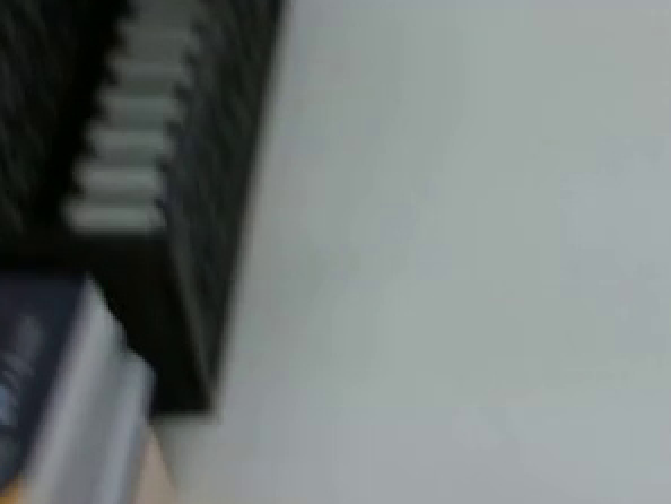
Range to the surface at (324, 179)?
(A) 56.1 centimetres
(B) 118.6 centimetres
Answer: (A) 56.1 centimetres
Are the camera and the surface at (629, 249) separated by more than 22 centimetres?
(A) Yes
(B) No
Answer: (A) Yes
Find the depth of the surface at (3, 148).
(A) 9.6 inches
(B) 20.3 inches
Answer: (B) 20.3 inches
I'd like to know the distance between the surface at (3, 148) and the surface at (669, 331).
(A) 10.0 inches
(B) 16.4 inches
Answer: (A) 10.0 inches
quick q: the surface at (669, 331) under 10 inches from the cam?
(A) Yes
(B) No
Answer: (B) No
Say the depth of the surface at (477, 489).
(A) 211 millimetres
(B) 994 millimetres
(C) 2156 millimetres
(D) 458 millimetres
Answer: (D) 458 millimetres
